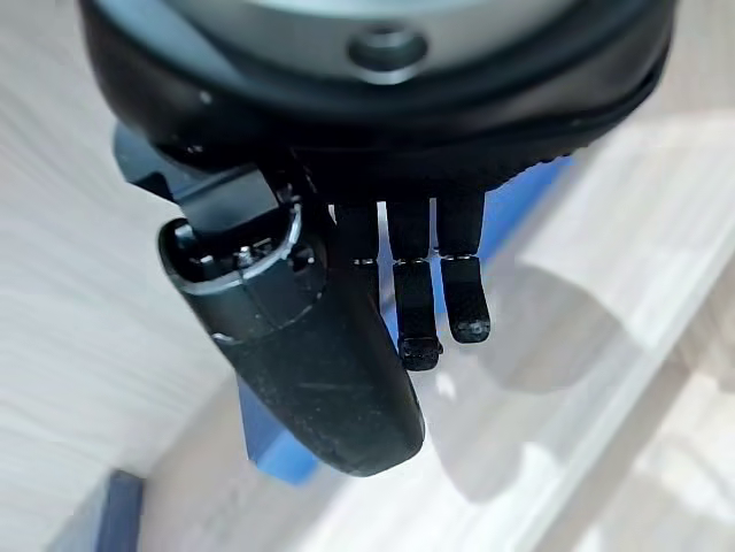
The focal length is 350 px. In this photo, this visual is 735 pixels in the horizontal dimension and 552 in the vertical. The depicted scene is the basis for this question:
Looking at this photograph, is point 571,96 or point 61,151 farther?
point 61,151

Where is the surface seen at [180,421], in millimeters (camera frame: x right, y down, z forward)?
(-237, 174, 459)

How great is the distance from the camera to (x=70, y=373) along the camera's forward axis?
394mm

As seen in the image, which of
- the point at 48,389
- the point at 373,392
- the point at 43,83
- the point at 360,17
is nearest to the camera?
the point at 360,17

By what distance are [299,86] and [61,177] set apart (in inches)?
15.93

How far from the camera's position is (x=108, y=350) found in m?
0.402

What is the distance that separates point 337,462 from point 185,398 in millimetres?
447

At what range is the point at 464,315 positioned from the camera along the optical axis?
0.134 meters

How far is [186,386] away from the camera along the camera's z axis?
451mm

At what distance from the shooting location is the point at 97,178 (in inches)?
13.48

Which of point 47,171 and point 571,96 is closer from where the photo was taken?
point 571,96

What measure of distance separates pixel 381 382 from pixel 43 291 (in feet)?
1.417

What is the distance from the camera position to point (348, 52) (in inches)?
1.66

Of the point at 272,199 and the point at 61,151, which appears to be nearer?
the point at 272,199

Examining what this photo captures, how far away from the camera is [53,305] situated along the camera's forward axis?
14.32 inches

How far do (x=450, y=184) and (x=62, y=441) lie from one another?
0.541 meters

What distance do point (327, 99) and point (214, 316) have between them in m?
0.036

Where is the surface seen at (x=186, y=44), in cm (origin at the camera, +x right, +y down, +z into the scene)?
(-2.0, -2.8, 4.1)

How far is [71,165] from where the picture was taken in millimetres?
331

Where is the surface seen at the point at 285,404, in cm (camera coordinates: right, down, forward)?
(-1.5, 2.3, 6.8)

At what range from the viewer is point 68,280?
1.185ft

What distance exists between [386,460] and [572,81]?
0.082 m

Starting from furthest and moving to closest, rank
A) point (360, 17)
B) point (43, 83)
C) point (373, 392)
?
point (43, 83), point (373, 392), point (360, 17)
